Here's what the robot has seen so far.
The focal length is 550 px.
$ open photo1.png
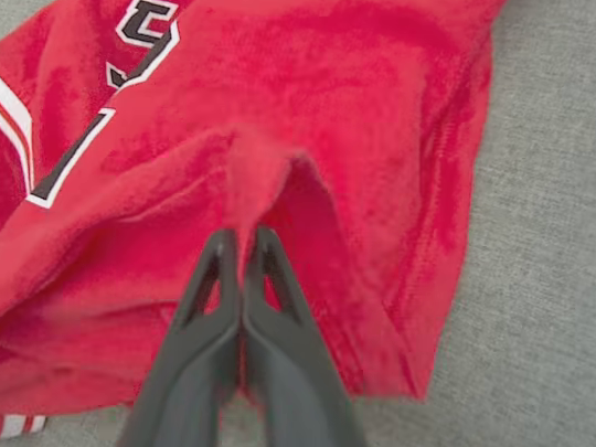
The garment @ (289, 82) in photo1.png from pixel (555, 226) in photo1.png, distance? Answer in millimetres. I get 104 mm.
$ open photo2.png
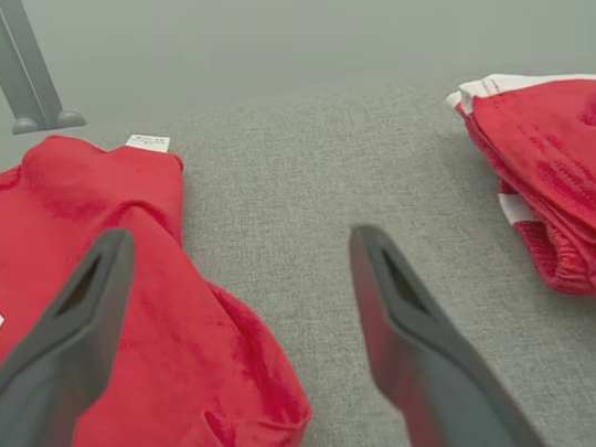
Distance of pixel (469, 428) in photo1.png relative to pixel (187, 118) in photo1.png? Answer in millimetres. Estimated: 137 mm.
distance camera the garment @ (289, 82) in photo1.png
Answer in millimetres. About 201 mm.
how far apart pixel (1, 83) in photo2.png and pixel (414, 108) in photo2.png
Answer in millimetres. Around 603 mm, point to point.
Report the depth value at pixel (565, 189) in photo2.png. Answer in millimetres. 233 mm, roughly.
